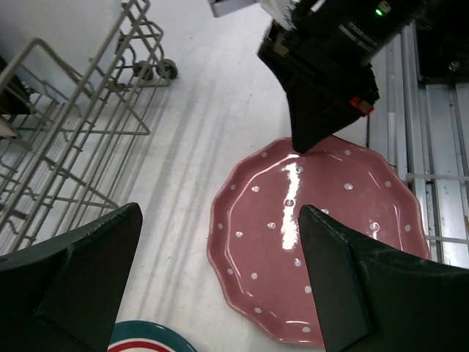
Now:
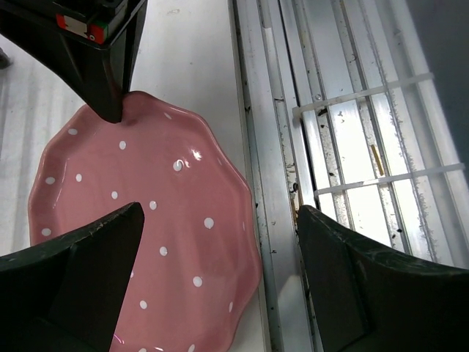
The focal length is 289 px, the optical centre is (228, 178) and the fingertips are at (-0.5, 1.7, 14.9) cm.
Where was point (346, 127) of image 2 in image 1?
[449, 197]
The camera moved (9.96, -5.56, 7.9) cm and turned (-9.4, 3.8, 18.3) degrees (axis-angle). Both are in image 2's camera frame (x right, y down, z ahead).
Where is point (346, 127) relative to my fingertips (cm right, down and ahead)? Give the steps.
Same point in image 1: (449, 197)
Lens distortion: small
Corrected for the turn = (449, 197) rotated by (9.4, -3.8, -18.3) degrees = (412, 85)
Disparity in x = 412 - 346 = 66 px
Pixels from centre = 412 - 228 = 184 px
Depth = (focal length * move right - pixels from centre * move ahead) / disparity = (289 * 9.96 - 184 * 7.9) / 66 = (2878.44 - 1453.6) / 66 = 1424.84 / 66 = 21.6 cm
Right of the camera = (x - centre x) * depth / focal length = (346 - 228) * 21.6 / 289 = 8.8 cm
Down from the camera = (y - centre y) * depth / focal length = (127 - 178) * 21.6 / 289 = -3.8 cm
From the fingertips = (right, down, depth) - fingertips = (8.8, -3.8, 21.6) - (-0.5, 1.7, 14.9) = (9.3, -5.5, 6.7) cm
Between the fingers? no
